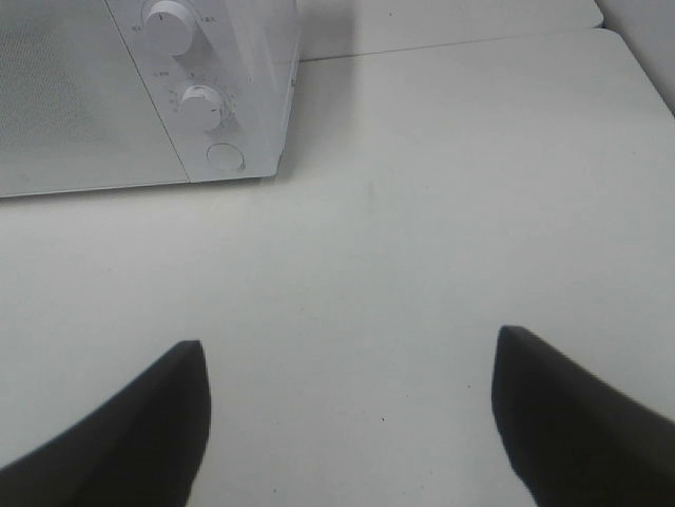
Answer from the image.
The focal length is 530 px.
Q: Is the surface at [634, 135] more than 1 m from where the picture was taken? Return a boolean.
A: False
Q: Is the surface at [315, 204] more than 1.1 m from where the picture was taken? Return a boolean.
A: False
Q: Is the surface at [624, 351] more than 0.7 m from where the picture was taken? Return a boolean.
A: False
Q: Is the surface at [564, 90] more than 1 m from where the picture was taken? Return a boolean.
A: False
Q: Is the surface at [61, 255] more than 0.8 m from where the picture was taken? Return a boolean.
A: False
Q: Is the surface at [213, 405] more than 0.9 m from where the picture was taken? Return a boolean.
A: False
